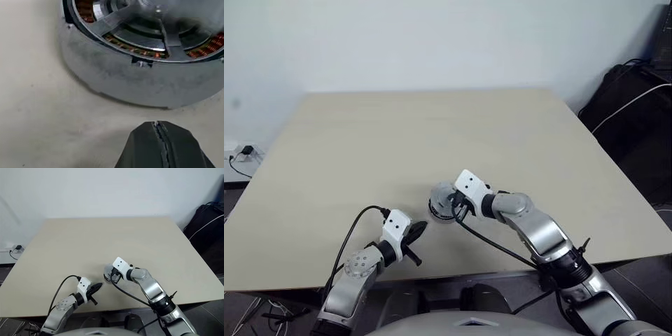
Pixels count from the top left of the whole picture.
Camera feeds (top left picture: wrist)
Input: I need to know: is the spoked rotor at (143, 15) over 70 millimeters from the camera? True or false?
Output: true
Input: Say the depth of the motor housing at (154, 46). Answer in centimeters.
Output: 13.2
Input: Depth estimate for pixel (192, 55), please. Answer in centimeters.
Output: 12.9
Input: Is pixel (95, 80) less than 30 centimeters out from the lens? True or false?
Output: true
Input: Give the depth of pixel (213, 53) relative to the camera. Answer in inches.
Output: 5.2
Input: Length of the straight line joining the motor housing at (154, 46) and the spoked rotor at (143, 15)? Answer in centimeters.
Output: 2.1
